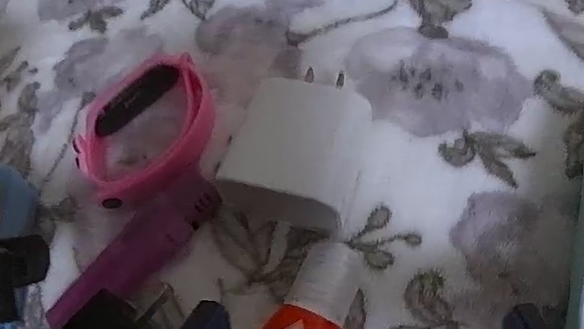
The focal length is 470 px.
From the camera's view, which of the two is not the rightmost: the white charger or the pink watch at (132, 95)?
the pink watch
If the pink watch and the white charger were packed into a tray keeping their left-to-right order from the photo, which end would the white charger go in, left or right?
right
